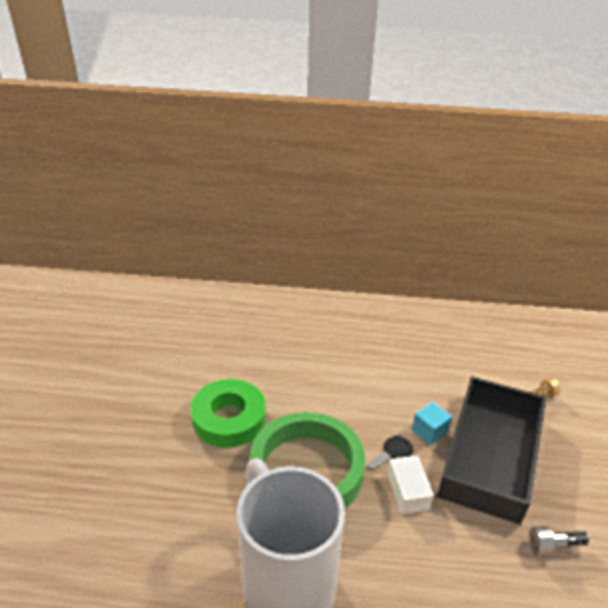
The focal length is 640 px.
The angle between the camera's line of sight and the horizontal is 38°.
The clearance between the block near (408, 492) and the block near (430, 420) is 3.2 centimeters.
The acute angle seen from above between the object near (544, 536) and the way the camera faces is 84°.
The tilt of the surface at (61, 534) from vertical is 90°.
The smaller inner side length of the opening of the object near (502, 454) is 6.4 centimeters.
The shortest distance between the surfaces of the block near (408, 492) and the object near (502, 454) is 0.9 centimeters.
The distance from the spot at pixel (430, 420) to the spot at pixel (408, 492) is 7.9 centimeters.
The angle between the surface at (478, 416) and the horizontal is 0°.
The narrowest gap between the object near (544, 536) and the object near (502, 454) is 1.0 centimeters.
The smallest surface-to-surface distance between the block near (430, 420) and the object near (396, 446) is 1.2 centimeters.
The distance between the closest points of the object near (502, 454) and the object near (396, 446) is 3.0 centimeters.
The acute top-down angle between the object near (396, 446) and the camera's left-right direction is 36°.
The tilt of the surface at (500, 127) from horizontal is 90°.
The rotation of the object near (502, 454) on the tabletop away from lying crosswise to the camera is 68°.
